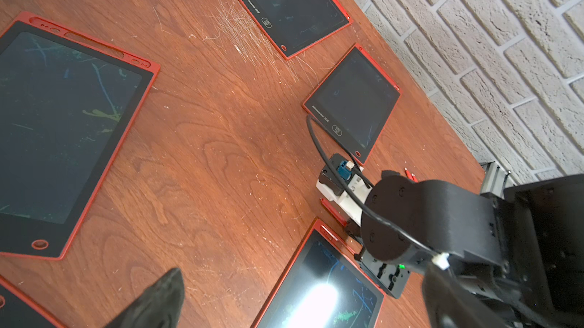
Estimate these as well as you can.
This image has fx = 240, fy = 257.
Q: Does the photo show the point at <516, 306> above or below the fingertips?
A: below
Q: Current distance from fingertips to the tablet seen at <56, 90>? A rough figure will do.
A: approx. 33 centimeters
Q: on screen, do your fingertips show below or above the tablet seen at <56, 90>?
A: below
